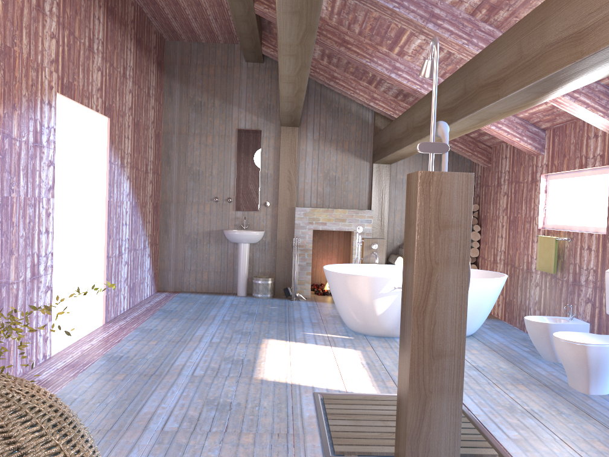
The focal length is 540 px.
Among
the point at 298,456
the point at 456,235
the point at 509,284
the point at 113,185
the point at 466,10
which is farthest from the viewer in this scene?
the point at 509,284

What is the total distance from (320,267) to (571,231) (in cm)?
466

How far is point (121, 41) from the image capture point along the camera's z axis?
581 cm

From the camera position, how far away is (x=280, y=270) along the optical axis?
308 inches

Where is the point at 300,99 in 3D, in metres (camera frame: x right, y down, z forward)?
(-0.04, -1.39, 5.76)

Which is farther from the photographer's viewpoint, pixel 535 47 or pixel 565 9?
pixel 535 47

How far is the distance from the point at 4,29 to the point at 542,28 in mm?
3282

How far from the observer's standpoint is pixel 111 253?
5.78 metres

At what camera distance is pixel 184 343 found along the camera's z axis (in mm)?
4923

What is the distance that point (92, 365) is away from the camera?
4169 mm

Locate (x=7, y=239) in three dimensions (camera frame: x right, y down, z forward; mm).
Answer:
(-2020, 74, 3640)

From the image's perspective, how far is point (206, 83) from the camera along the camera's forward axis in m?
7.77

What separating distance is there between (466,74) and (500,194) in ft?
11.0

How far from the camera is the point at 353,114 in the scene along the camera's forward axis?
7869mm

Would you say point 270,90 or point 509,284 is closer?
point 509,284

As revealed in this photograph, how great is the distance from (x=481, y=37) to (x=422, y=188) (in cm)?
226

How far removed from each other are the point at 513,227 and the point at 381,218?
1.99m

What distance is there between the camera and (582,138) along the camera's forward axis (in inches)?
195

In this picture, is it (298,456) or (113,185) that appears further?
(113,185)

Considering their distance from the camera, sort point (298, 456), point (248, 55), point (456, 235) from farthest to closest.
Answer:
point (248, 55), point (298, 456), point (456, 235)

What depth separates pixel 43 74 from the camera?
4065mm

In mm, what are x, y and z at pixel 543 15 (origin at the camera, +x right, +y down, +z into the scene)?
(1208, -1074, 2706)

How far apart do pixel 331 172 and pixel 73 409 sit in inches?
209
